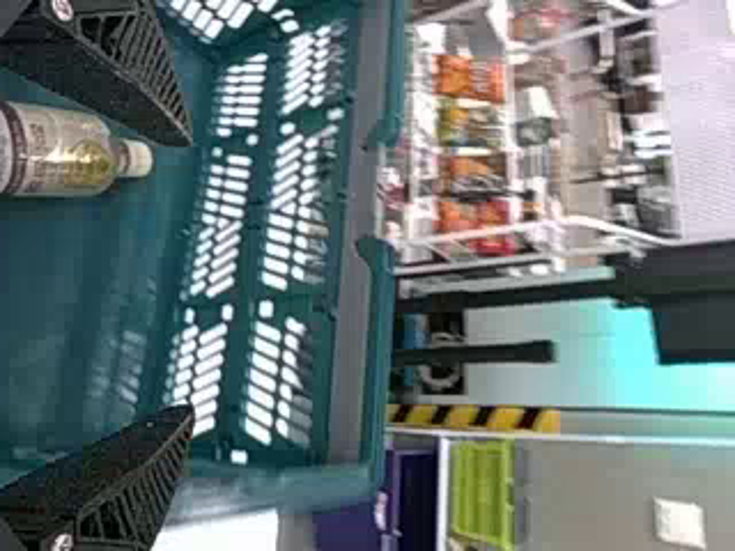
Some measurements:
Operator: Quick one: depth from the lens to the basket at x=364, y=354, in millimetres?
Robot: 352
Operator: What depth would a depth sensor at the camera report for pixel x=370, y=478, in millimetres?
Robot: 325
